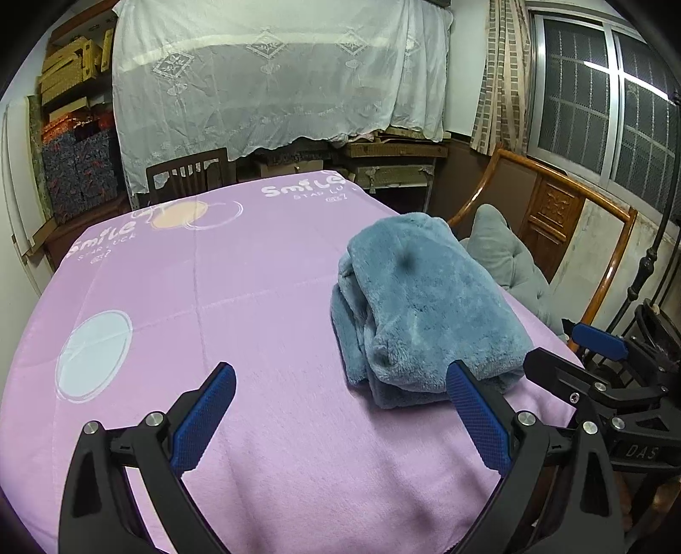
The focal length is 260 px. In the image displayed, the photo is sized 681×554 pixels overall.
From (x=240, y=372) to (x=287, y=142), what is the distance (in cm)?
122.0

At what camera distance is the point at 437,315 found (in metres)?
0.20

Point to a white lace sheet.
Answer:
(277,72)

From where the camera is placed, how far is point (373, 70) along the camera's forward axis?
102.9 cm

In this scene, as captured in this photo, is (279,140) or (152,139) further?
(279,140)

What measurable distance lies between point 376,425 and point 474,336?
11.1 centimetres

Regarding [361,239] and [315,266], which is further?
[315,266]

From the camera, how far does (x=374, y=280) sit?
8.79 inches

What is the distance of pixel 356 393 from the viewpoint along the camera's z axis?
0.754ft

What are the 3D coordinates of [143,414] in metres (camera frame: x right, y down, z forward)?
(-0.197, 0.124, 0.181)

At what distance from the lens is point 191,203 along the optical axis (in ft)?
1.96

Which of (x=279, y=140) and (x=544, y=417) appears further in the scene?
(x=279, y=140)

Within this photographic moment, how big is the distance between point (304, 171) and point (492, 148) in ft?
3.48

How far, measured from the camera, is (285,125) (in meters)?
1.07

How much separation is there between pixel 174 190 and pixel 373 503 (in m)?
1.25

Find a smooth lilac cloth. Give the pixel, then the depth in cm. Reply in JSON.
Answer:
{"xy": [238, 333], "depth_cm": 27.9}

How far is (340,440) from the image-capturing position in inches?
7.58

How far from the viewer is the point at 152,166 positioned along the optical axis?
2.321 ft

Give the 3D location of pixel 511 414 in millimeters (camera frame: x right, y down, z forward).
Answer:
(57, 42, 67)
